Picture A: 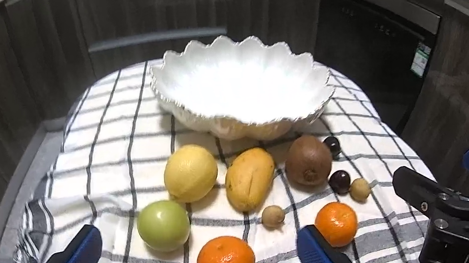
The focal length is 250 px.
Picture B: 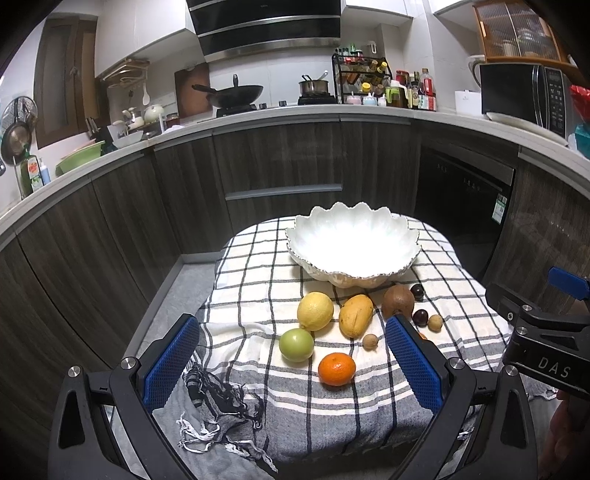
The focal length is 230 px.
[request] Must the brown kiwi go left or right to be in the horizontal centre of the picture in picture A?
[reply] left
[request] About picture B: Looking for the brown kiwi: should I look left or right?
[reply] right
